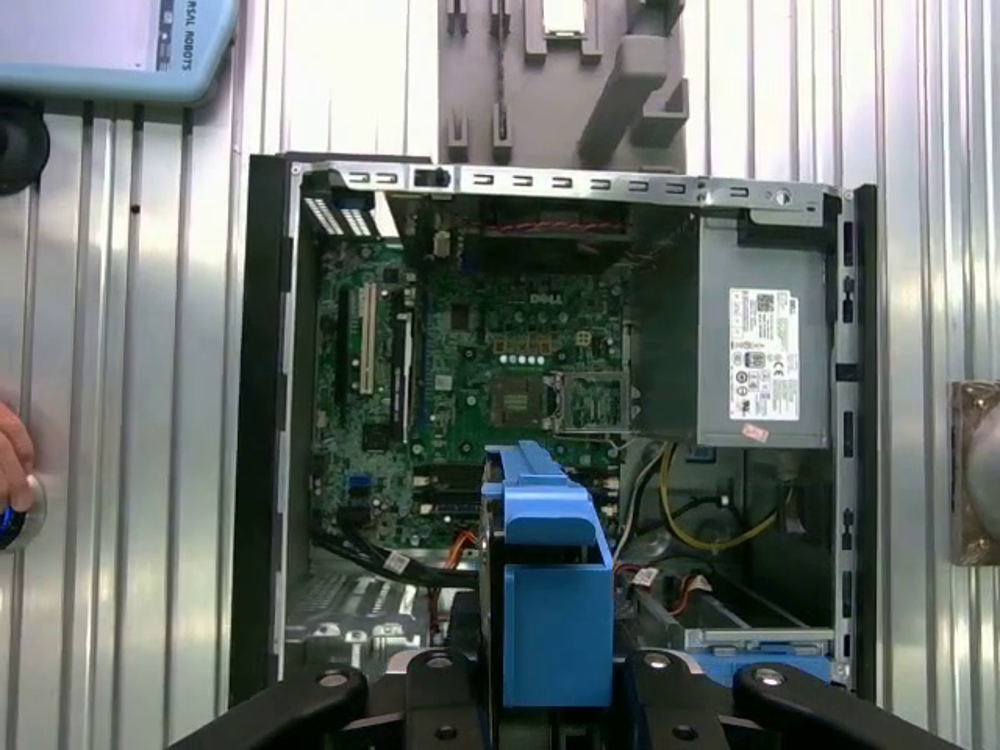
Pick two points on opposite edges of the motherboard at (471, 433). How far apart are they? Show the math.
Physical size ~ 20.5 cm
Edges: (469, 528), (477, 268)
Apparent size = sqrt((477 - 469)**2 + (528 - 268)**2) = 260 px
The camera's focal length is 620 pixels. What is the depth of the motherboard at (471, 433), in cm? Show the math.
Distance from the camera = focal length * physical size / apparent size = 620 * 20.5 / 260 = 48.9 cm
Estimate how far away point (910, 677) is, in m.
0.528
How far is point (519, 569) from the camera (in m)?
0.115
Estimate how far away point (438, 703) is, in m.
0.098
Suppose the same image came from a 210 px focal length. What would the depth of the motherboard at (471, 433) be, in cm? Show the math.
Distance from the camera = focal length * physical size / apparent size = 210 * 20.5 / 260 = 16.6 cm
